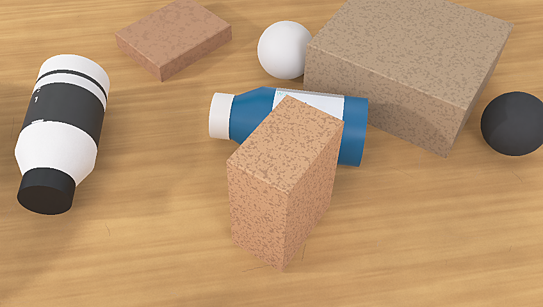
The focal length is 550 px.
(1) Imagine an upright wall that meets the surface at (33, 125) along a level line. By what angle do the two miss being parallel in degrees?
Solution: 69
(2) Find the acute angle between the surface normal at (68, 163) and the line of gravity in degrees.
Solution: 55
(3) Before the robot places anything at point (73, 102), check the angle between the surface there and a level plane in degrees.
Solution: 29
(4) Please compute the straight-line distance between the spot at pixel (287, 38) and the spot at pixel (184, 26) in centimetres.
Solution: 9
